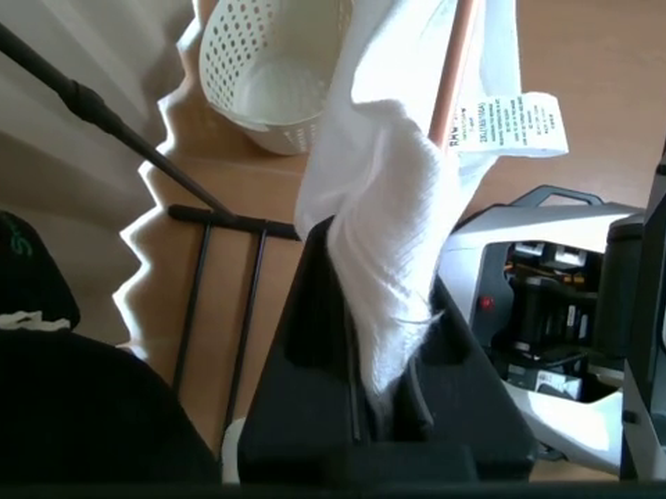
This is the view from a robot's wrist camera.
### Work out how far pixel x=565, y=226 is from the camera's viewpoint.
About 0.99 m

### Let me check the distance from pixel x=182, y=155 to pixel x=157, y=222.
About 0.22 m

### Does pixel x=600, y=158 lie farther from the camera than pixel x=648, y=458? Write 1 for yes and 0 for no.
1

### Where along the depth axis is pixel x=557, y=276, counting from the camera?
About 1.05 m

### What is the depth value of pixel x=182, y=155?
About 1.35 m

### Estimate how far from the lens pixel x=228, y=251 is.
About 1.30 m

